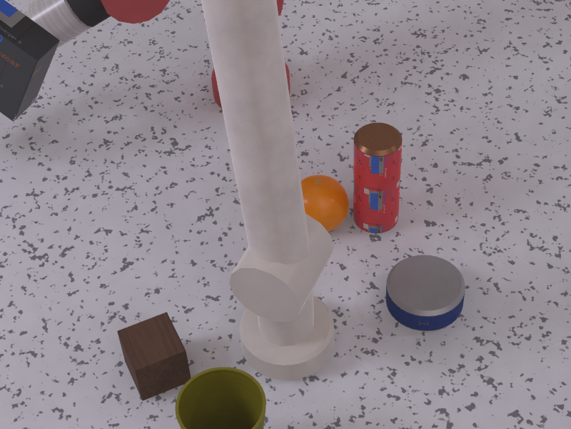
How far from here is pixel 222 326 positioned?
1204 millimetres

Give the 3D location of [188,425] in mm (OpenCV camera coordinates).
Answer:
(-92, 200, 1043)

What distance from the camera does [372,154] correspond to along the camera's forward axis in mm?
1189

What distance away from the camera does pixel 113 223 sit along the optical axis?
1.31 meters

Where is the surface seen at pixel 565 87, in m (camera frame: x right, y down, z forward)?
(0.369, -0.167, 1.445)

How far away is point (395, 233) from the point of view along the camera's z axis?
1.28 meters

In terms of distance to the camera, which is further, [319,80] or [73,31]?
[319,80]

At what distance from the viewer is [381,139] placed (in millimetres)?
1200

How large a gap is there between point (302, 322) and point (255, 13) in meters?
0.39

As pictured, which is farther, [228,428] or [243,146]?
[228,428]

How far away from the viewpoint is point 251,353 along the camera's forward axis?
1.14 meters

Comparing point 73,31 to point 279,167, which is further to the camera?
point 73,31

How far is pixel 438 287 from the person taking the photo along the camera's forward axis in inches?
46.59

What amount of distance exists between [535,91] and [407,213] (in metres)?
0.28

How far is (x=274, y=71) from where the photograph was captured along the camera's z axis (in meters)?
0.89

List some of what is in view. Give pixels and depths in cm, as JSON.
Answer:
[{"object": "can", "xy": [425, 292], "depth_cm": 118.0}]

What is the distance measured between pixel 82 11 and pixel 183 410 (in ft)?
1.55

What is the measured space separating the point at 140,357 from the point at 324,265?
8.26 inches
